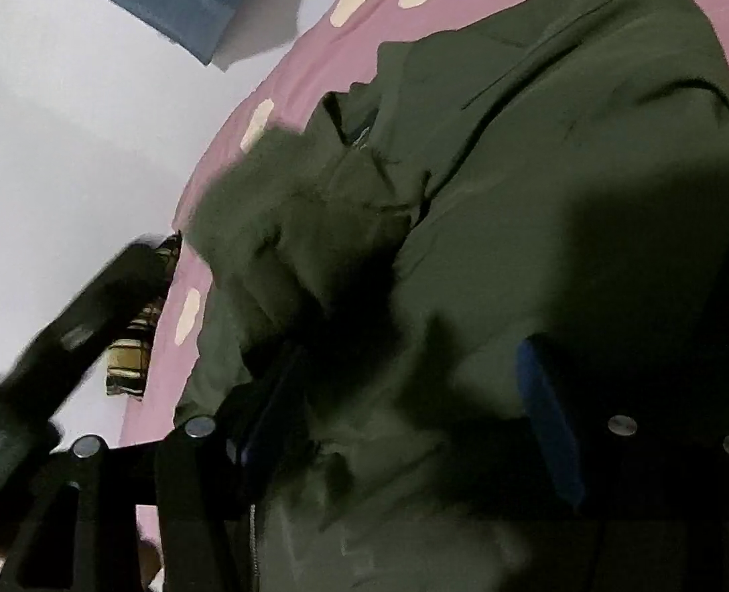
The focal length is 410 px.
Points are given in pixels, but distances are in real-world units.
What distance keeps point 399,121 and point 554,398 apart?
0.246m

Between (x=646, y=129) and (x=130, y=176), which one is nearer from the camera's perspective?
(x=646, y=129)

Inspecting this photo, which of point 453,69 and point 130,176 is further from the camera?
point 130,176

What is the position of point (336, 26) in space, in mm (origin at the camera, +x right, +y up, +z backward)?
(-54, 397, -525)

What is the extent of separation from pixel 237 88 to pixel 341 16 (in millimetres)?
563

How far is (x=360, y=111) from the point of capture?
1.138ft

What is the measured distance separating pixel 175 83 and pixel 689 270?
1.215 meters

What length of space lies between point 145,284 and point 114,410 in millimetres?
1197

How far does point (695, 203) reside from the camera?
0.092 meters

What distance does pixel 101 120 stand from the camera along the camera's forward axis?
1094 millimetres

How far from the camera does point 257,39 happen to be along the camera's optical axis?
82.9cm

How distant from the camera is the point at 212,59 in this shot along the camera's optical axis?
886mm

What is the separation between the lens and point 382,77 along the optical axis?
1.034 ft

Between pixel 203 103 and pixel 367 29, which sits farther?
pixel 203 103

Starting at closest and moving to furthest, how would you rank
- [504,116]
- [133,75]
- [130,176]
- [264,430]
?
[264,430] < [504,116] < [133,75] < [130,176]

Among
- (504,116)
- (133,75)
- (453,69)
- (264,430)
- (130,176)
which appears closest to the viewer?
(264,430)

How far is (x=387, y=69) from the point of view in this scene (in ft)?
1.016

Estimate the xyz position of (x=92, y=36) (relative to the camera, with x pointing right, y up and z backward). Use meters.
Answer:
(-0.782, 0.659, -0.790)

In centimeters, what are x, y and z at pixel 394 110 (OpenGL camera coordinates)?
(2.0, 13.9, -28.9)

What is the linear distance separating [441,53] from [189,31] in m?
0.790

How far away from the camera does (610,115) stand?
4.89 inches

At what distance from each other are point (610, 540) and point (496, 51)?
0.250 m

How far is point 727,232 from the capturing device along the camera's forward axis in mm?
85
